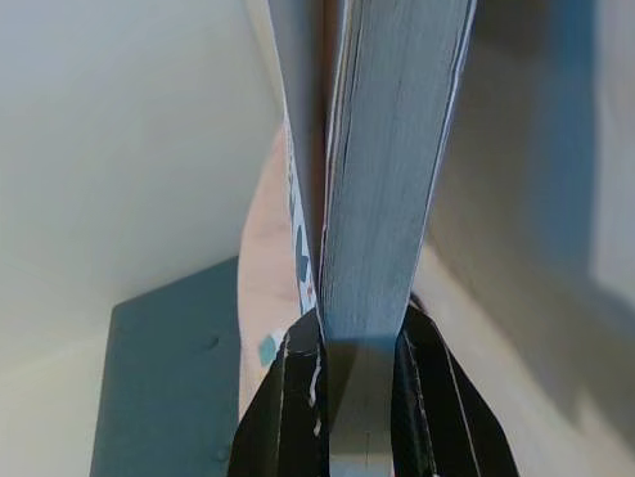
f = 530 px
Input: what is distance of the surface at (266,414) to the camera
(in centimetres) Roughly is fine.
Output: 7 cm.
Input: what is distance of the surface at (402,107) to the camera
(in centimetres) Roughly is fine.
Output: 6 cm.
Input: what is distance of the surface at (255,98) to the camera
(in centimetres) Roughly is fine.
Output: 88 cm.
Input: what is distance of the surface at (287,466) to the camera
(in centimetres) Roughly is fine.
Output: 7 cm.
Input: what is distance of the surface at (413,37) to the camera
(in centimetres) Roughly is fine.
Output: 6 cm.
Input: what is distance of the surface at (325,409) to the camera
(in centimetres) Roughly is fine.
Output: 8 cm.
